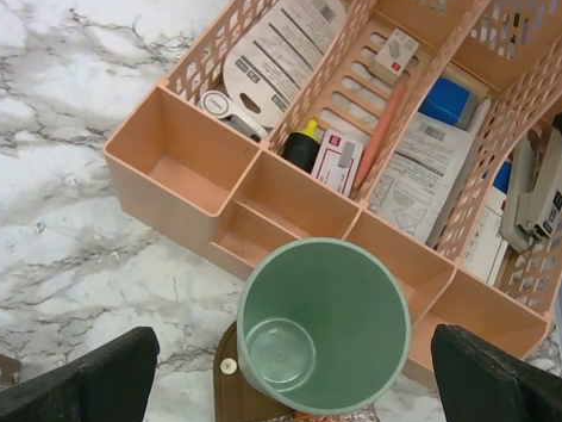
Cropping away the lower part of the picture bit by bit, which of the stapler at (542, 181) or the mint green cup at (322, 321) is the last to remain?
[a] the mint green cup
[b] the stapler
b
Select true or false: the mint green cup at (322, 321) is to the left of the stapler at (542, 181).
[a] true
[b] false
a
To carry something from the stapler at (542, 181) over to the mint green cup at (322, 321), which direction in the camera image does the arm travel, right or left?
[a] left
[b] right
a
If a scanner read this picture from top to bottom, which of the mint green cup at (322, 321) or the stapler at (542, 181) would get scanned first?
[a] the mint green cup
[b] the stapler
b
